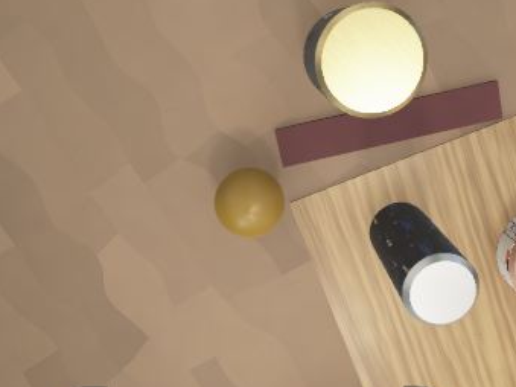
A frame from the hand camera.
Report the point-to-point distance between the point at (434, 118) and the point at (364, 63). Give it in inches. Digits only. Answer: 5.5
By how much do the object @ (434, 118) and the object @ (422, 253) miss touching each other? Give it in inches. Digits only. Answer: 2.0
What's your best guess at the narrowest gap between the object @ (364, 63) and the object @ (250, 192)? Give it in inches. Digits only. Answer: 3.0
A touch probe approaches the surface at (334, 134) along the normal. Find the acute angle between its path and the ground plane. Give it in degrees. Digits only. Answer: 90
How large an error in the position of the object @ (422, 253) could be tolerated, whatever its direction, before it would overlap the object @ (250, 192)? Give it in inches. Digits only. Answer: 3.1
